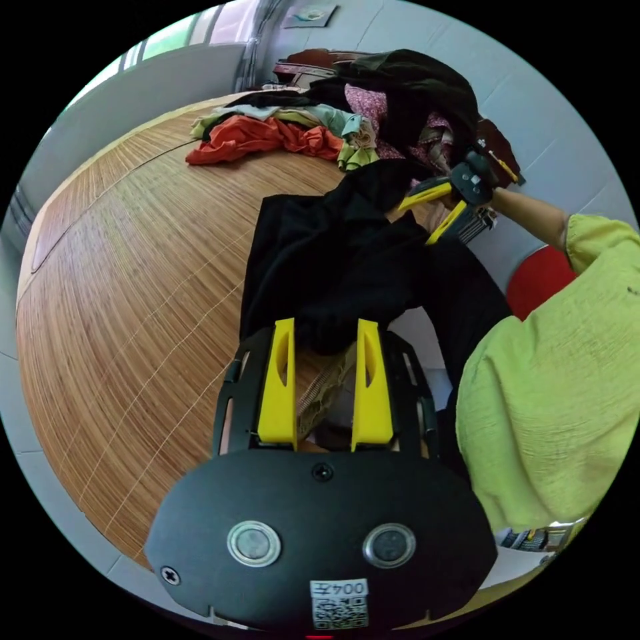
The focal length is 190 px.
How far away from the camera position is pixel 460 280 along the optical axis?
413mm

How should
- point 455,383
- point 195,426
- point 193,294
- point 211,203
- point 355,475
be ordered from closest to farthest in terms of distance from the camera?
point 355,475
point 195,426
point 193,294
point 211,203
point 455,383

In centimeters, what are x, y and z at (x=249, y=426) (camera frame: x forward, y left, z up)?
(6.3, 2.8, -3.9)

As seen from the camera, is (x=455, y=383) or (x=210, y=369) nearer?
(x=210, y=369)

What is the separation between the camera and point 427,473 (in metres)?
0.04

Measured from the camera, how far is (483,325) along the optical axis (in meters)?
0.35

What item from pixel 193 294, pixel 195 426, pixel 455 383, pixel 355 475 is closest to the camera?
pixel 355 475

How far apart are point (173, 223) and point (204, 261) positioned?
0.14 meters

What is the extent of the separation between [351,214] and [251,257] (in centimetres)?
21.2

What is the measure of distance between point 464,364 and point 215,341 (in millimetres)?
506

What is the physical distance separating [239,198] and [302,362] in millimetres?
363

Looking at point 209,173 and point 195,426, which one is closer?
point 195,426

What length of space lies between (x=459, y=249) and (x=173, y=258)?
692 mm

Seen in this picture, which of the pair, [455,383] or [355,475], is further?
[455,383]

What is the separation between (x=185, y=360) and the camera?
21.6 centimetres

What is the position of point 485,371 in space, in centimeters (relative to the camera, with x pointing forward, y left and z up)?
(24.6, -28.6, -8.1)

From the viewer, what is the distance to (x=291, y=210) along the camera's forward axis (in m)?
0.31

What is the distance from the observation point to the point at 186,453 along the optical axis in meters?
0.18

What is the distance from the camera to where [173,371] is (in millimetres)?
207

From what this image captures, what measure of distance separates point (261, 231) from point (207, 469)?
0.32m

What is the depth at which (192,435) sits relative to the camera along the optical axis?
188mm

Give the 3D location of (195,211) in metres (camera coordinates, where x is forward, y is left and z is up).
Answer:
(0.291, 0.257, 0.232)

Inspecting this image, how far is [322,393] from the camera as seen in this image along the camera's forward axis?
27.5cm
